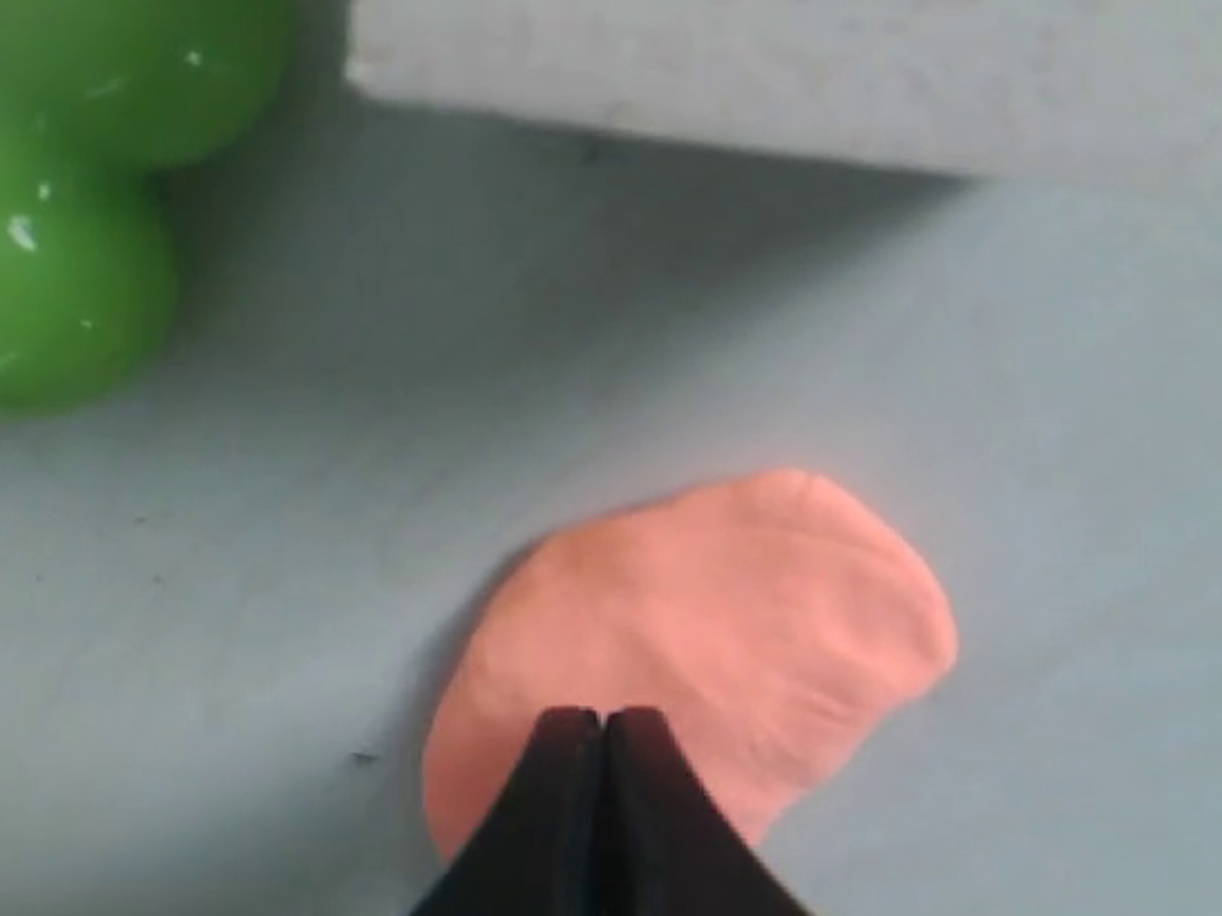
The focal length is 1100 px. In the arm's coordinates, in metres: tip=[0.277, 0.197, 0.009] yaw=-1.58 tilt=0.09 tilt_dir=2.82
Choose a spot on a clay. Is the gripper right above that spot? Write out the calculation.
Clay: pixel (758, 606)
Going straight down, the gripper lands at: (608, 710)
Offset right in the picture ≈ 0.017 m
Offset up in the picture ≈ 0.015 m
Picture right, in the arm's axes = (cos(yaw), sin(yaw)) = (cos(-1.58), sin(-1.58)) = (-0.009, -1.000)
Picture up, in the arm's axes = (-sin(yaw), cos(yaw)) = (1.000, -0.009)
Move = offset right × picture right + offset up × picture up = 0.017 × (-0.009, -1.000) + 0.015 × (1.000, -0.009) = (0.015, -0.017) m
New position = tip + move = (0.277, 0.197) + (0.015, -0.017) = (0.292, 0.180) m
Length of the move = √(0.015² + (-0.017)²) = 0.023 m
Lined up (within 0.02 m)? 0.023 ≥ 0.02, so no
